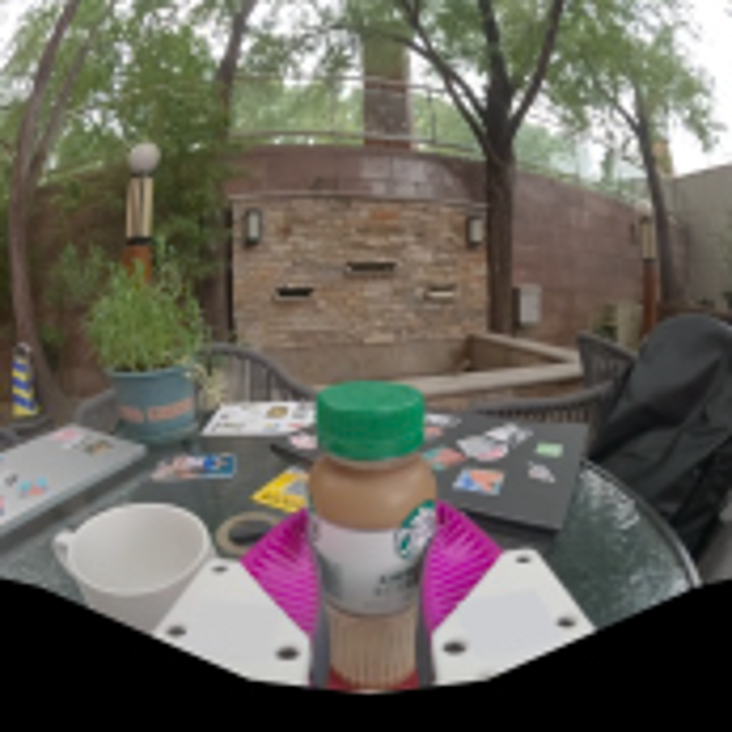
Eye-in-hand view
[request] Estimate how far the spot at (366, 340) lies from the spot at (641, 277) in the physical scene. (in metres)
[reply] 4.38 m
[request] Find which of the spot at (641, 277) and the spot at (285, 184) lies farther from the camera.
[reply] The spot at (641, 277)
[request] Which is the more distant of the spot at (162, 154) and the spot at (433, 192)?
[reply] The spot at (433, 192)
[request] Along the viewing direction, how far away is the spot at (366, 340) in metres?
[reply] 3.53 m
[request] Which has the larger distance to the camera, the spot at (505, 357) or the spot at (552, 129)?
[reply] The spot at (552, 129)
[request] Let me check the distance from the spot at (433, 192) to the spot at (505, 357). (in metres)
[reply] 1.86 m
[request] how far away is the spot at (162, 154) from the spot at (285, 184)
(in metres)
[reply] 1.27 m
